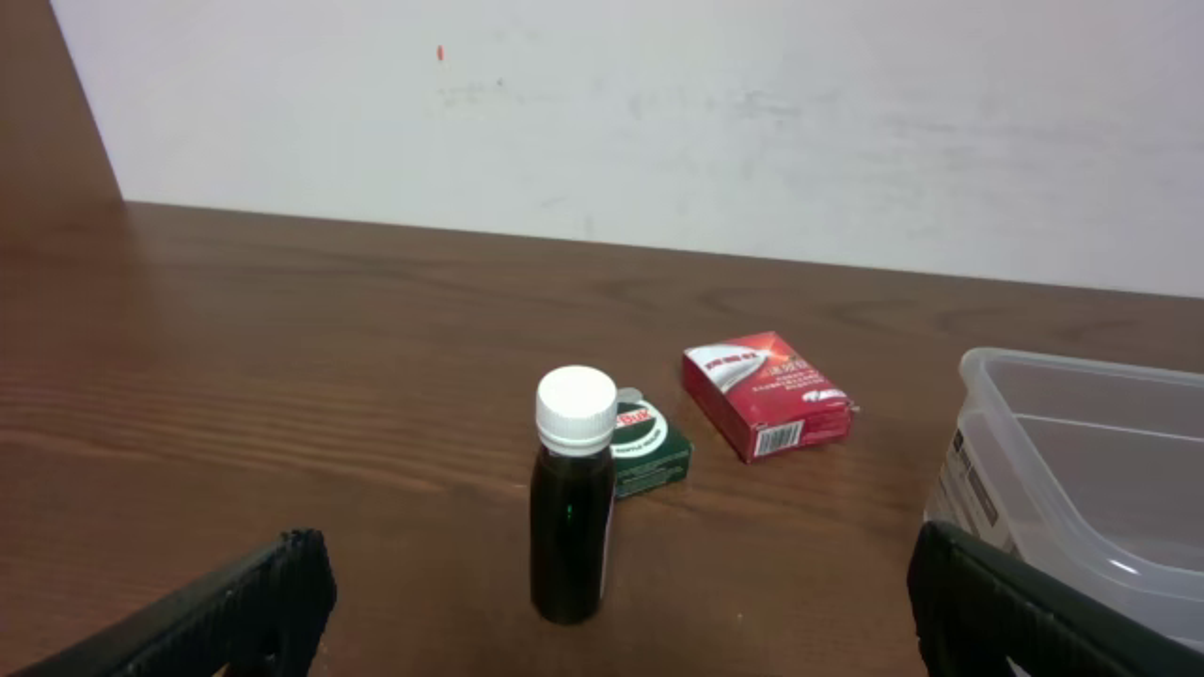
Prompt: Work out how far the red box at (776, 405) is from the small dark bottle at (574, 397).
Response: 17.6cm

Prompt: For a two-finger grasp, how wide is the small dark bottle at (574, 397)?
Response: 3.0cm

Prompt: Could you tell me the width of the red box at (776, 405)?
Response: 7.5cm

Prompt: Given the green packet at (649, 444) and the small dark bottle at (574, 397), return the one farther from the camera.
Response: the green packet

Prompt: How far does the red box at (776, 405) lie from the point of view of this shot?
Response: 35.1cm

